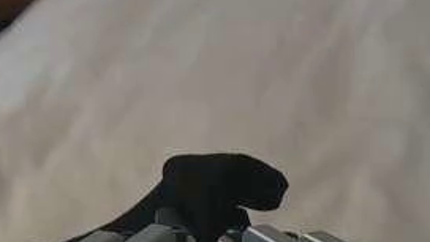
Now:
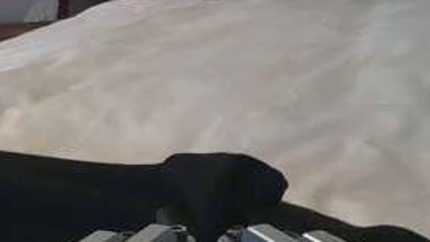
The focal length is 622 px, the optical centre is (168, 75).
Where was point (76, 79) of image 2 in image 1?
[74, 116]
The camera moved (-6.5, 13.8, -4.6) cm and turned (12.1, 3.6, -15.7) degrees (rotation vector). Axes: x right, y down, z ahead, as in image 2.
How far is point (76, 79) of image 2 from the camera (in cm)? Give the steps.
In image 1: (74, 116)
Lens distortion: small
Corrected for the turn = (74, 116) rotated by (-12.1, -3.6, 15.7) degrees = (4, 217)
Parallax in y = 217 - 79 = 138 px
Pixels from centre = 217 - 75 = 142 px
Depth = (focal length × move down - pixels from centre × move ahead) / parallax = (622 × 13.8 - 142 × (-4.6)) / 138 = (8583.6 - (-653.2)) / 138 = 9236.8 / 138 = 66.9 cm
